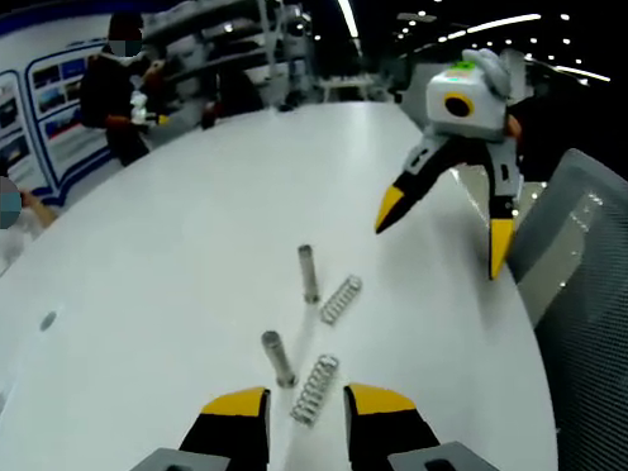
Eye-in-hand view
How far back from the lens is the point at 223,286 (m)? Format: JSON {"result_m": 0.270}
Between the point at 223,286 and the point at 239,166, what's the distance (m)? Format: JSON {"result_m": 0.413}
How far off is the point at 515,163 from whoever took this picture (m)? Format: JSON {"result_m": 0.176}
